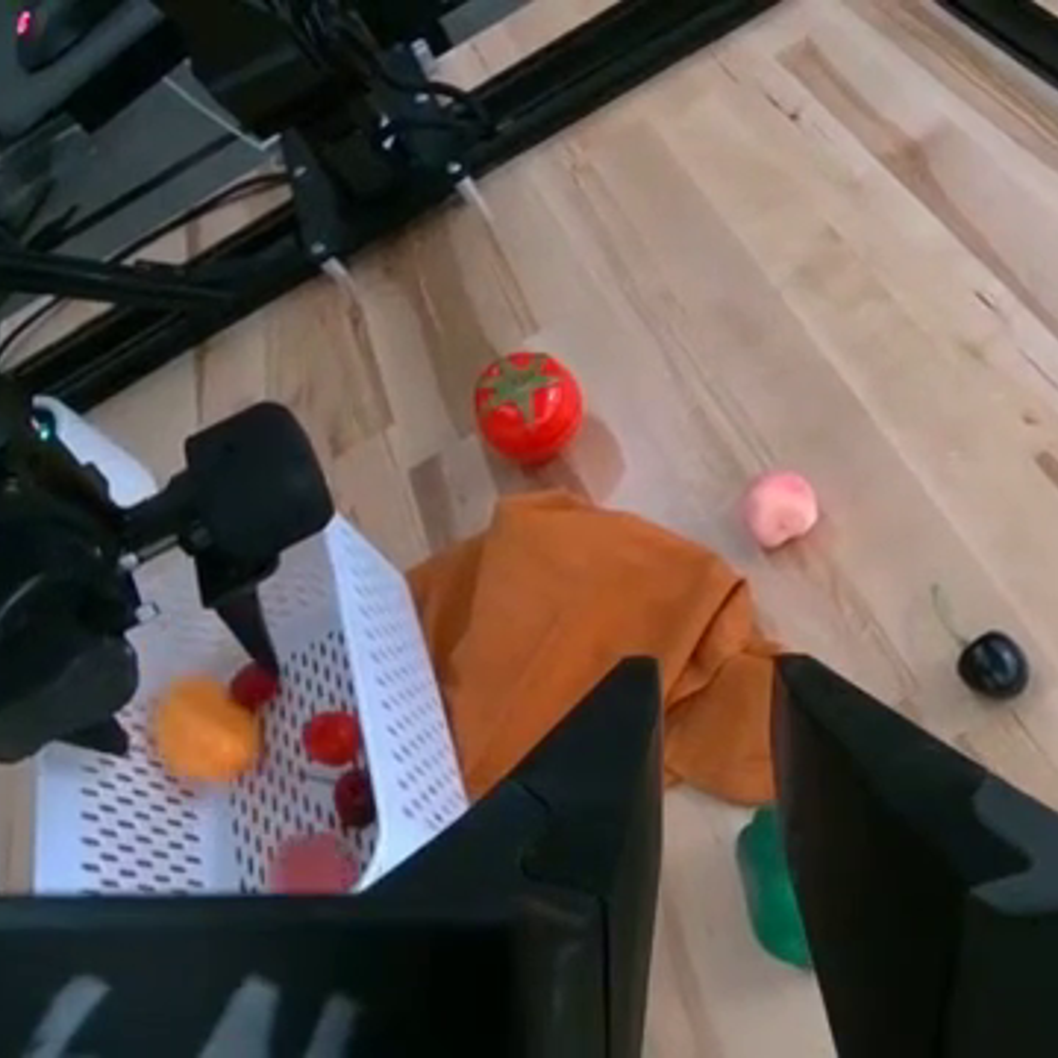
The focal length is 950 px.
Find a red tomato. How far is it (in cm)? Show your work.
Pixel: (530, 398)
Edges: (529, 354), (529, 462)
Size in the image = 462 - 354 = 108 px
Actual size: about 5.4 cm
Distance = focal length * actual size / size in the image = 950 * 5.4 / 108 = 47.5 cm
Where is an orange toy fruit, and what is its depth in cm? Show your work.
Pixel: (201, 721)
Edges: (207, 680), (207, 780)
Size in the image = 780 - 680 = 100 px
Actual size: about 4.5 cm
Distance = focal length * actual size / size in the image = 950 * 4.5 / 100 = 42.8 cm
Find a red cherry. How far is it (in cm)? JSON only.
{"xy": [333, 733], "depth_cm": 41.9}
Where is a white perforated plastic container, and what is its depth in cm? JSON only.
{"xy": [142, 833], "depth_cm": 40.7}
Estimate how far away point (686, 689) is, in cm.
38.5
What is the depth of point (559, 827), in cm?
6.6
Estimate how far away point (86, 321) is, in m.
0.704
